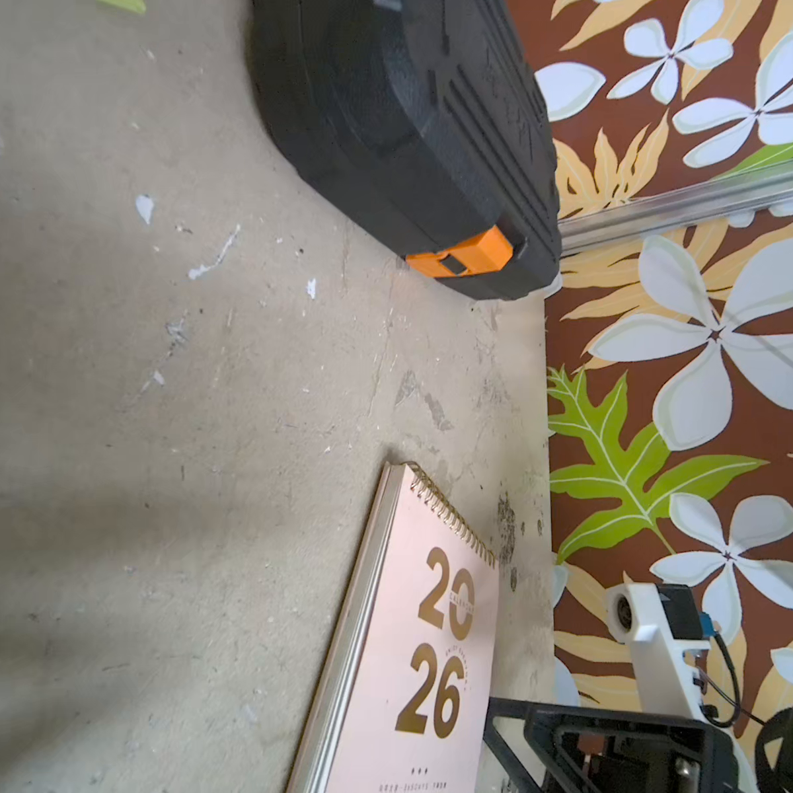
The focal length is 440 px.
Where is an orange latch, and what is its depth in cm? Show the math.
Position in the image: (486, 252)
Opposite edges: (422, 274), (510, 243)
Size in pixels = √((510 − 422)² + (274 − 243)²) = 93 px
Physical size ≈ 5.4 cm
Depth = focal length × physical size / size in pixels = 440 × 5.4 / 93 = 25.5 cm
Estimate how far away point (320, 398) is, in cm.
19.2
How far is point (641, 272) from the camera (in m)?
0.579
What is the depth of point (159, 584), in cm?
12.8
